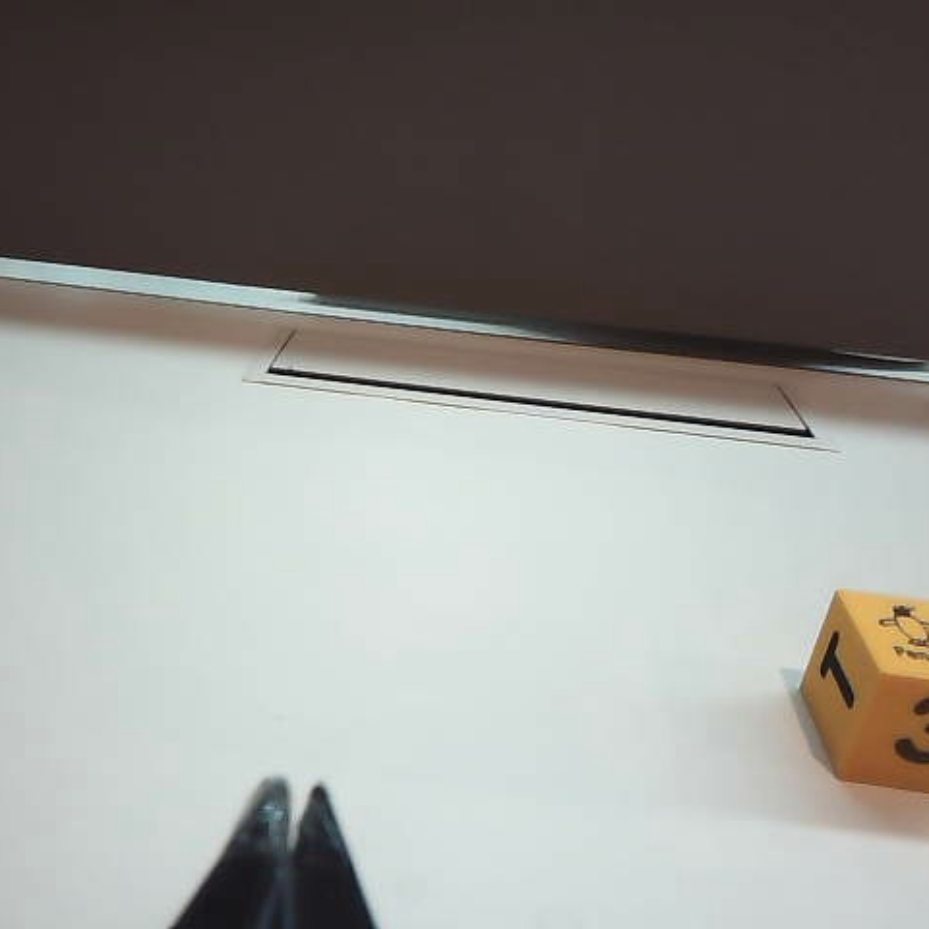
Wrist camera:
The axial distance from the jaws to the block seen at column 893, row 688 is 16.5 centimeters.
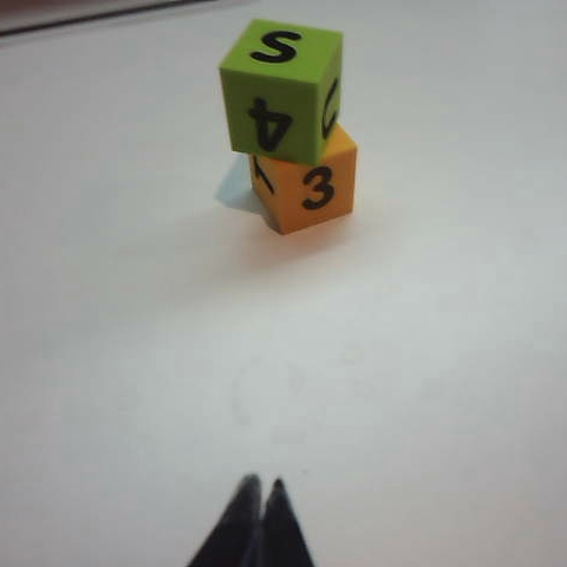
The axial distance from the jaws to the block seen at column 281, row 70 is 21.5 centimeters.
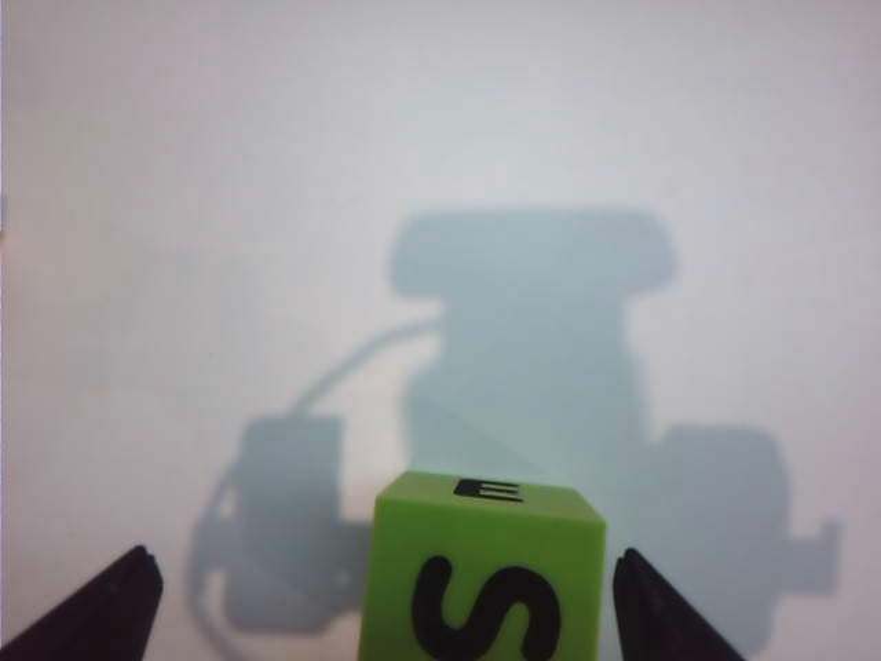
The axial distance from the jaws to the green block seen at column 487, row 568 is 2.8 centimeters.
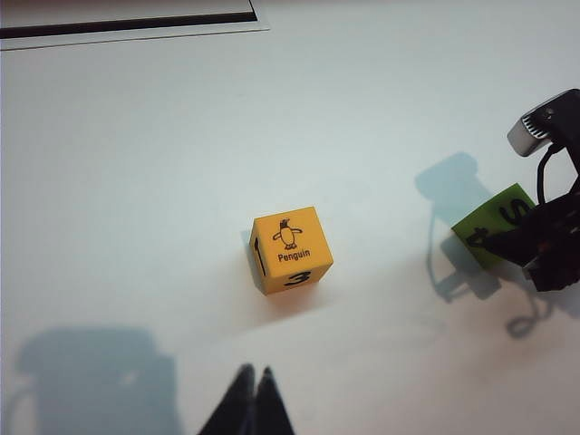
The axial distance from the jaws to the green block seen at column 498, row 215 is 26.1 centimeters.
